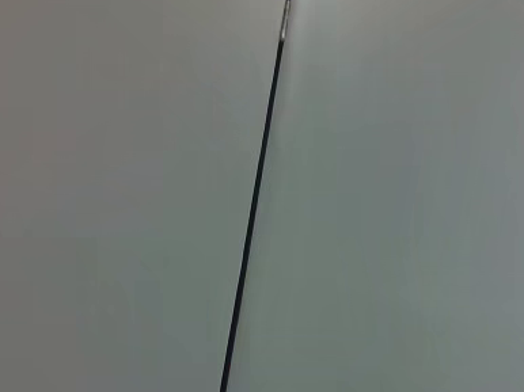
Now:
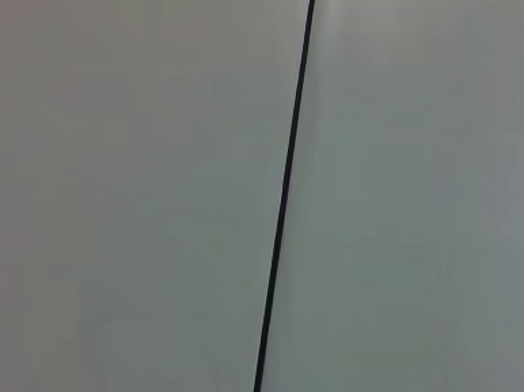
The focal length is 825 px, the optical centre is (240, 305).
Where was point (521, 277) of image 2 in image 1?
[457, 348]
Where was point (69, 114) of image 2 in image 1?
[48, 177]
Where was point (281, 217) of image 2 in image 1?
[242, 283]
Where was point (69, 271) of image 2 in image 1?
[42, 327]
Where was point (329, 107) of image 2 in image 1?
[289, 182]
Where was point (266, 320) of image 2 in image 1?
[225, 379]
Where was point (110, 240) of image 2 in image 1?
[82, 298]
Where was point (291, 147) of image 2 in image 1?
[253, 217]
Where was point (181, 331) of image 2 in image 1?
[145, 387]
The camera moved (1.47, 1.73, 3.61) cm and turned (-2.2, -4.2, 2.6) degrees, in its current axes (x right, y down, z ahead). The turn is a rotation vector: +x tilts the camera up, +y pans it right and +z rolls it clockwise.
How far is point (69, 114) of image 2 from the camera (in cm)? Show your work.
In image 1: (48, 177)
Lens distortion: small
With the camera's turn undone = (48, 177) rotated by (2.2, 4.2, -2.6) degrees = (104, 154)
Parallax in y = 154 - 114 = 40 px
Pixels from centre = 154 - 305 = -151 px
Depth = (focal length * move down - pixels from centre * move ahead) / parallax = (825 * 1.73 - (-151) * 3.61) / 40 = (1427.25 - (-545.11)) / 40 = 1972.36 / 40 = 49.3 cm
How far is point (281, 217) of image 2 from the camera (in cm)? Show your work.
In image 1: (242, 283)
Lens distortion: small
With the camera's turn undone = (242, 283) rotated by (2.2, 4.2, -2.6) degrees = (301, 250)
Parallax in y = 250 - 217 = 33 px
Pixels from centre = 250 - 305 = -55 px
Depth = (focal length * move down - pixels from centre * move ahead) / parallax = (825 * 1.73 - (-55) * 3.61) / 33 = (1427.25 - (-198.55)) / 33 = 1625.8 / 33 = 49.3 cm
